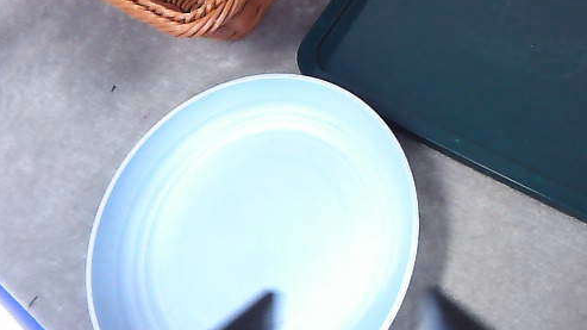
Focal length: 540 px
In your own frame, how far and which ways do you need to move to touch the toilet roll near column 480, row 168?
I can't answer that: there isn't a toilet roll in the photo.
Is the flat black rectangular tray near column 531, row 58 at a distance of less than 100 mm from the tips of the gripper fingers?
nope
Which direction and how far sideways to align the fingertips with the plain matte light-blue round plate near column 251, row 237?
Laterally, the plain matte light-blue round plate near column 251, row 237 lies away from the gripper tips by 59 mm left.
